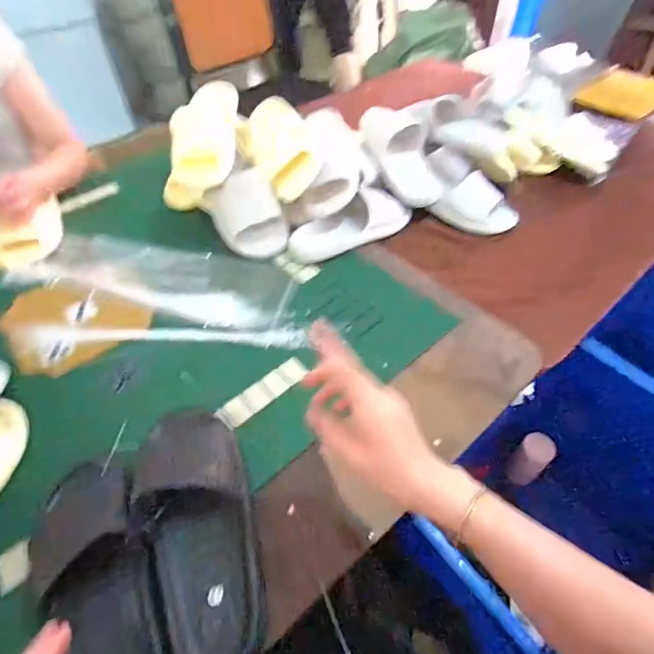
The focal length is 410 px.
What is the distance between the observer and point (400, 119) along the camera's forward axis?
865mm

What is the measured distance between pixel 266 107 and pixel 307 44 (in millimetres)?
1446

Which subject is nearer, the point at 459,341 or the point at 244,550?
the point at 244,550

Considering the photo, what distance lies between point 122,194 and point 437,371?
2.604ft

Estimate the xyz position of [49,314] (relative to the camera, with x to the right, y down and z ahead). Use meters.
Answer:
(-0.451, -0.020, 0.666)

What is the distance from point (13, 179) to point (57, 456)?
0.590 meters

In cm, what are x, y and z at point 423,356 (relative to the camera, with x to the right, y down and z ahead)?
(13.7, 4.2, 58.2)

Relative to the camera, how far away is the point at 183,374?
583 millimetres

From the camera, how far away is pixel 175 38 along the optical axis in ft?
4.685

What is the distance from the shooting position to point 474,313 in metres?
0.611

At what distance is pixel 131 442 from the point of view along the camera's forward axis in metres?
0.495

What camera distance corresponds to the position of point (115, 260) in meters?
0.756

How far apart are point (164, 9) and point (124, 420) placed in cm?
148.3

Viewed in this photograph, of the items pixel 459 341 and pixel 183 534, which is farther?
pixel 459 341

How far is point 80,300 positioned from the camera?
69.4 centimetres

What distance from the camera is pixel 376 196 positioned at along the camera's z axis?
2.497 ft

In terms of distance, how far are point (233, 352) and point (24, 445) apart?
0.932 feet

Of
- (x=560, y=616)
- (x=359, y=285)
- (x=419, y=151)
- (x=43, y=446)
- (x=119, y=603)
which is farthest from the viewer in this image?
(x=419, y=151)

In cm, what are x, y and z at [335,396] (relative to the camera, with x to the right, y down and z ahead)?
(0.7, 5.8, 34.3)

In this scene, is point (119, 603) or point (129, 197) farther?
point (129, 197)

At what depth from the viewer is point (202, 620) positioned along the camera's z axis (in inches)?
14.81

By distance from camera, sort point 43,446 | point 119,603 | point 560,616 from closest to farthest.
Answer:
point 560,616 < point 119,603 < point 43,446

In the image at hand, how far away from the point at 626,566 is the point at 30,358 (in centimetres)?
115.9
